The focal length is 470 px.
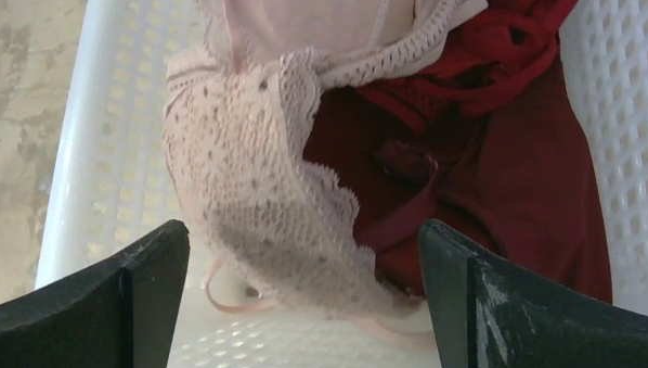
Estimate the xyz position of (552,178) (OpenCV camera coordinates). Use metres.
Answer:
(0.093, -0.002, 0.195)

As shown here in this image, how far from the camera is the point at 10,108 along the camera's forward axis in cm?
44.2

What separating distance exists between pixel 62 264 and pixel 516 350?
20.0cm

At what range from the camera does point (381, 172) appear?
0.701 feet

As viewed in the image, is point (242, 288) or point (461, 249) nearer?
point (461, 249)

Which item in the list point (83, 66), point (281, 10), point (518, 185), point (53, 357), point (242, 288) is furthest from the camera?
point (242, 288)

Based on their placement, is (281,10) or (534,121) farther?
(534,121)

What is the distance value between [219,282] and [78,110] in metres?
0.122

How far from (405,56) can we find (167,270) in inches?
4.11

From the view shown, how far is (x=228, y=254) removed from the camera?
0.547 ft

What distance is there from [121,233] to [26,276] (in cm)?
20.2

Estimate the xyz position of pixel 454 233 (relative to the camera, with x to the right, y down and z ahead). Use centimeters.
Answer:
(3.5, 1.3, 12.8)

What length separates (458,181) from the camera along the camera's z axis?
0.655ft

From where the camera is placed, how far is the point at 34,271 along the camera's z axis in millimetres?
368

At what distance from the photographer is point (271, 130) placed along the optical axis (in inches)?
5.25

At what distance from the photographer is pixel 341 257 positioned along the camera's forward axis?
5.80 inches

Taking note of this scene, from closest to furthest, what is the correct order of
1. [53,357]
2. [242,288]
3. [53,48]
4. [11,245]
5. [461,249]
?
[53,357], [461,249], [242,288], [11,245], [53,48]

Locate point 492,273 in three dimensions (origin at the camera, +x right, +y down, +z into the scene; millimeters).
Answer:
(35, 18, 99)

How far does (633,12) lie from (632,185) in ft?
0.204

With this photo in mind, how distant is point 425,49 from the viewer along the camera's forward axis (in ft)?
0.553

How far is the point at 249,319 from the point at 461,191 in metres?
0.138

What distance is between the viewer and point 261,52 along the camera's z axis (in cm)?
14.3

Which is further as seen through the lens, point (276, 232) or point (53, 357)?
point (276, 232)
